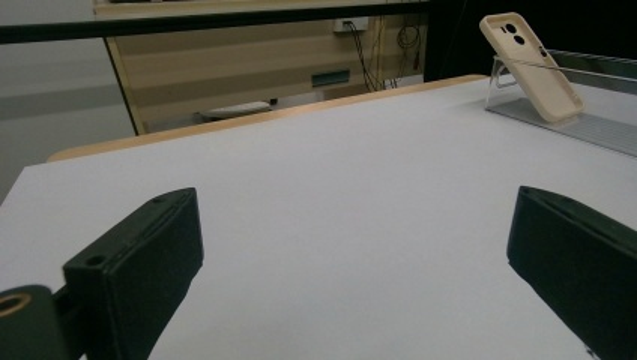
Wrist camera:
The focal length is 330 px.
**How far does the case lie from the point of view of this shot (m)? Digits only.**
0.399

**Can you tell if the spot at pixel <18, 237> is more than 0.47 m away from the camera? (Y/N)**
N.

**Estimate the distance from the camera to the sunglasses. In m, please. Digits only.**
Not found.

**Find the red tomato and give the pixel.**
No red tomato in this image.

